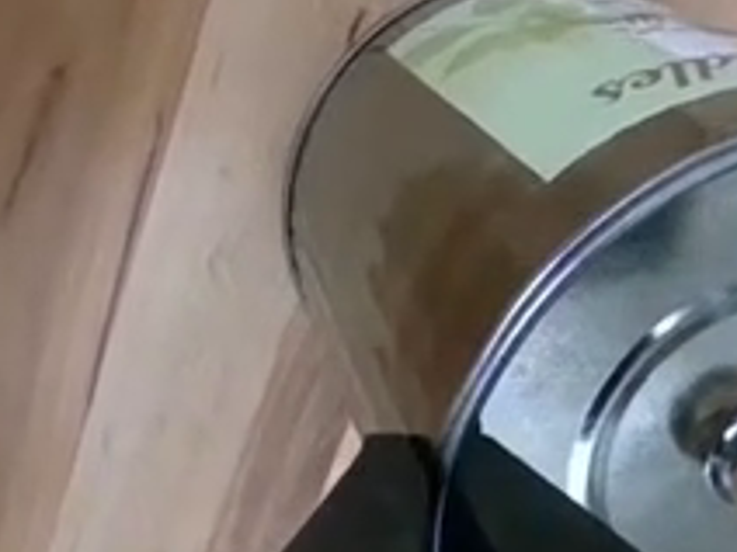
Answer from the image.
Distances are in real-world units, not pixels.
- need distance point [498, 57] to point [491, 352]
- 4.8 centimetres.
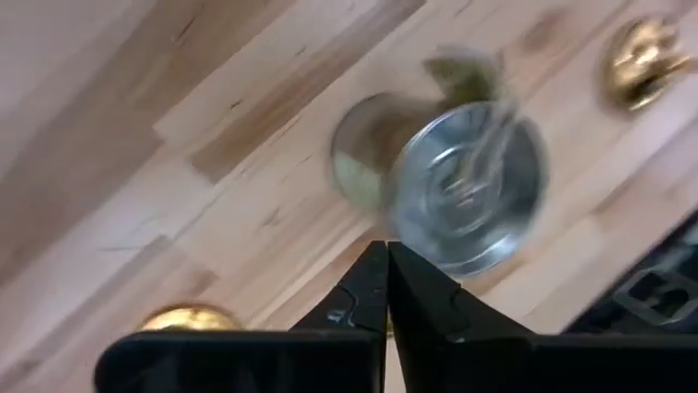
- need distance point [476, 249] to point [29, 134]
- 22.0 centimetres.
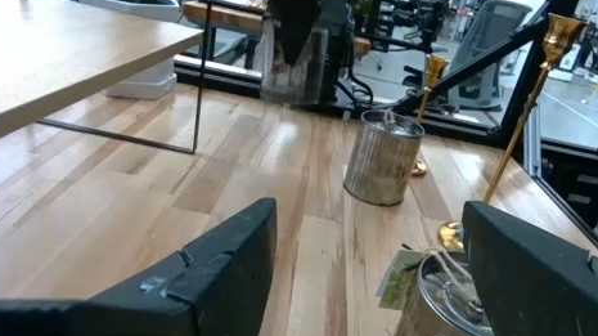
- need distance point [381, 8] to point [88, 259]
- 235.2 centimetres.
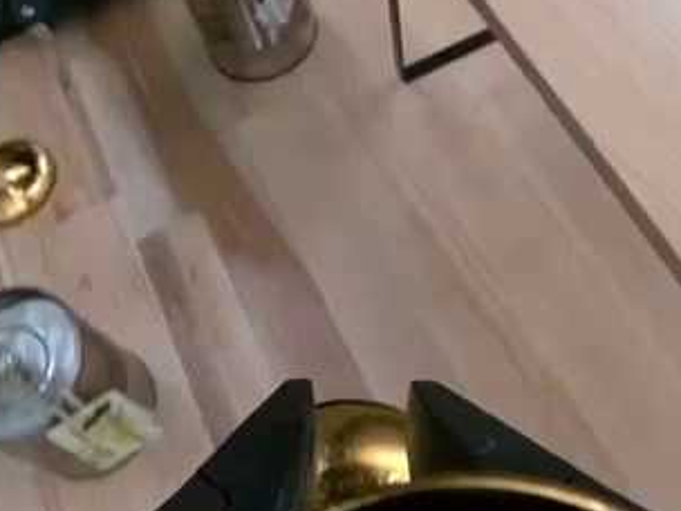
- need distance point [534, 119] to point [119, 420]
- 29.1 centimetres.
